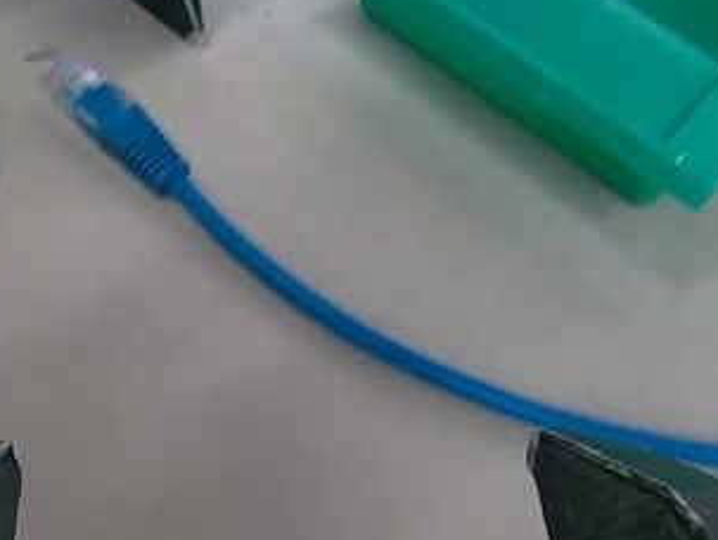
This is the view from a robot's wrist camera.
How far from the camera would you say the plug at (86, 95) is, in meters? ~0.210m.
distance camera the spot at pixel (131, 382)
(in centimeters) ~16.4cm.
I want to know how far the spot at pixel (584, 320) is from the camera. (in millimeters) ~210mm.
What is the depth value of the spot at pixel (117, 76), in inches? ~8.6in.
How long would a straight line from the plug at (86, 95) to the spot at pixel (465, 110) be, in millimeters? ~98mm.
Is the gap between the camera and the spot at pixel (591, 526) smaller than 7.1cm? No.
